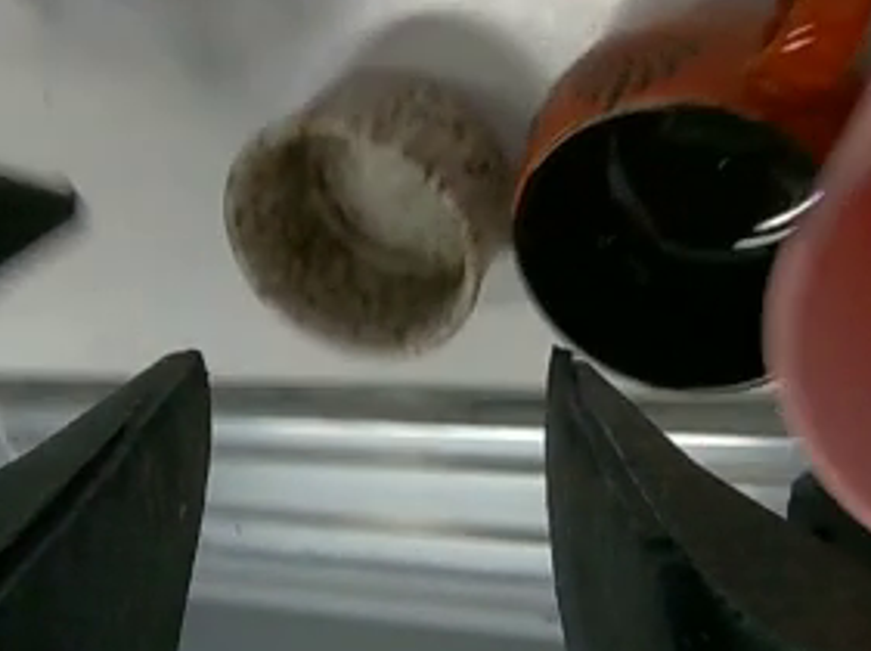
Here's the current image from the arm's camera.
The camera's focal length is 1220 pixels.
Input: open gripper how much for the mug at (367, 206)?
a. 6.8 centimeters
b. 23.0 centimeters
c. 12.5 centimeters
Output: a
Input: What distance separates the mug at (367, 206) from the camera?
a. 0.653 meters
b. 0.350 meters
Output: b
